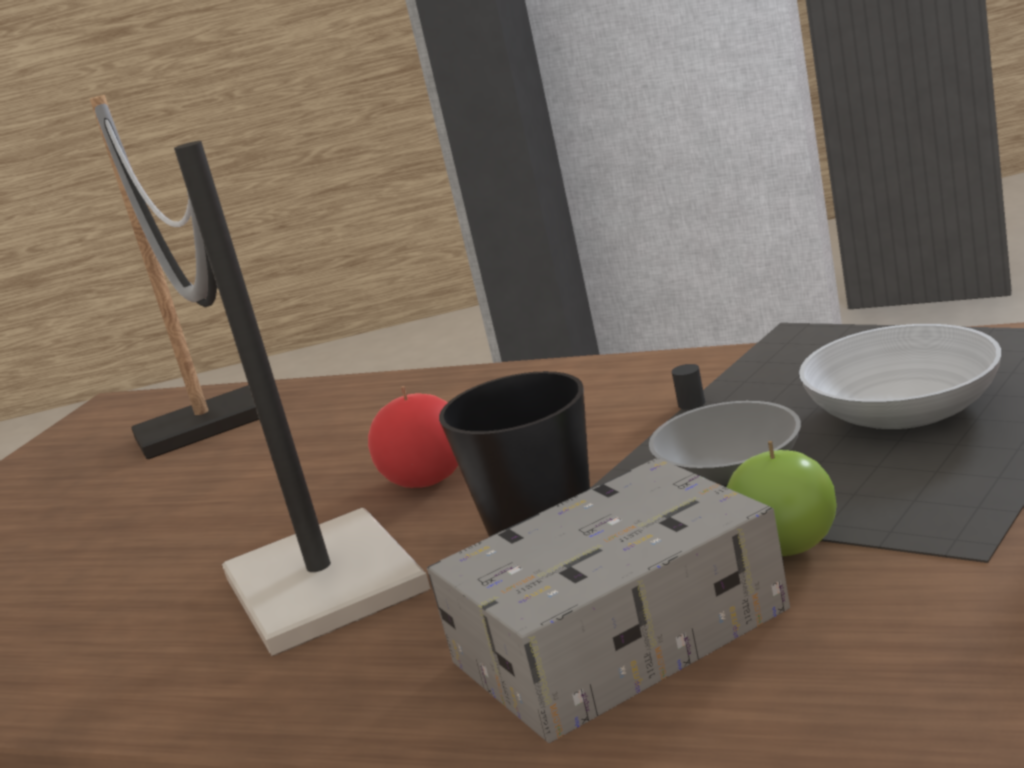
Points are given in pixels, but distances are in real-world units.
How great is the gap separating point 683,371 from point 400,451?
218 millimetres

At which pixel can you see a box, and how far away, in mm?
(609, 593), 642 mm

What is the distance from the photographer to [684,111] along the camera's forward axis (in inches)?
106.07

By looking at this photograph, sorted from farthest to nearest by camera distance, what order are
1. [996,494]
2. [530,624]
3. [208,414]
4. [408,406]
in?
[208,414] → [408,406] → [996,494] → [530,624]

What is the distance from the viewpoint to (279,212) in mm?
4260

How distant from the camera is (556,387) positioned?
834 mm

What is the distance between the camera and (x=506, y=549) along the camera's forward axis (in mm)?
705

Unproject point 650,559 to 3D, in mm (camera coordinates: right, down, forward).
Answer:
(70, 88, 662)

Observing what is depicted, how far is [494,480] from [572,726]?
18.0 cm

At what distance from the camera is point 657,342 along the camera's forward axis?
9.612 feet

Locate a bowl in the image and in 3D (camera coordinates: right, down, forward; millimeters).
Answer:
(724, 437), at (145, 36, 899)

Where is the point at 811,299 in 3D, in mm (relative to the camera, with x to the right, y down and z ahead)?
(628, -177, 2765)

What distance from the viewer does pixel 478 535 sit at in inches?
34.10

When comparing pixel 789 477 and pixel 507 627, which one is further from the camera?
pixel 789 477

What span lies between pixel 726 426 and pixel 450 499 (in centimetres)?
19.9

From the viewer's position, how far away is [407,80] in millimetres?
4159

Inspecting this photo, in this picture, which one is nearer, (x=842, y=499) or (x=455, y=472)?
(x=842, y=499)

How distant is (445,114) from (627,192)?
1.383 ft

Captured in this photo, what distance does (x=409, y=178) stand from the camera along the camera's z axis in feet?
13.991
